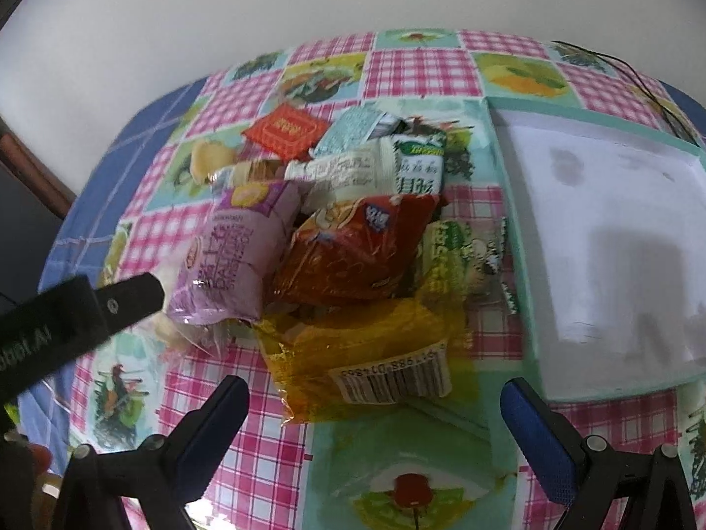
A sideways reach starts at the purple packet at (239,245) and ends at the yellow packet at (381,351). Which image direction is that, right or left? right
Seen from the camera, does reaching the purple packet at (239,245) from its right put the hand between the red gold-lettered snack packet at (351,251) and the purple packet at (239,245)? yes
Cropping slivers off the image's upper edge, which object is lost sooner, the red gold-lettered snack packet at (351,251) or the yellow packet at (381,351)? the red gold-lettered snack packet
